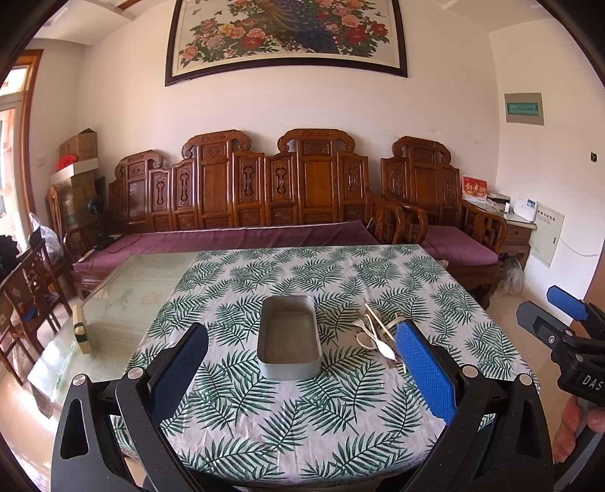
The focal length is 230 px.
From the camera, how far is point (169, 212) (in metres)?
1.496

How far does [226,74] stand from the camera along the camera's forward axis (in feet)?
3.944

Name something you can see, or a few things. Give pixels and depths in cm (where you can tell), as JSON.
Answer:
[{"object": "tin", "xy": [289, 336], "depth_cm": 50.7}, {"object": "utensils", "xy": [385, 350], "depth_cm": 42.1}, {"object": "bench", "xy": [227, 238], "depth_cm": 132.7}, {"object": "cloth", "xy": [264, 416], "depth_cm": 33.0}, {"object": "small block", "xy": [82, 328]}]

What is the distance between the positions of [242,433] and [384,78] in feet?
6.469

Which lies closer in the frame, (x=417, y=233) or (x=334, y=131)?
(x=417, y=233)

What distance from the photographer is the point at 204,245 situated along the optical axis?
4.132ft

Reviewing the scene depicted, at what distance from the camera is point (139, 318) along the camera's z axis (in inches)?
20.99

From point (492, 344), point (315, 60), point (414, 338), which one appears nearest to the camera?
point (414, 338)

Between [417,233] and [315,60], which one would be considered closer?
[417,233]

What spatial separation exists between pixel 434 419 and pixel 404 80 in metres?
1.929

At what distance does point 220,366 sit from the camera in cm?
42.4

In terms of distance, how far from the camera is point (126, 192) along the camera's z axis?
1.442 m

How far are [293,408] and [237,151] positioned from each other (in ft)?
4.989

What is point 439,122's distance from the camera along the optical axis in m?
1.356

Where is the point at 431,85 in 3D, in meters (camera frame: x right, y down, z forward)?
(1.005, -1.337, 1.228)

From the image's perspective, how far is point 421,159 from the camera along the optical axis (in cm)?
144.2

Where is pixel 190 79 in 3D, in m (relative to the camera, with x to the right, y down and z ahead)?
(-0.821, -1.306, 1.186)

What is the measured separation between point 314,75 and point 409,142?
82.6cm
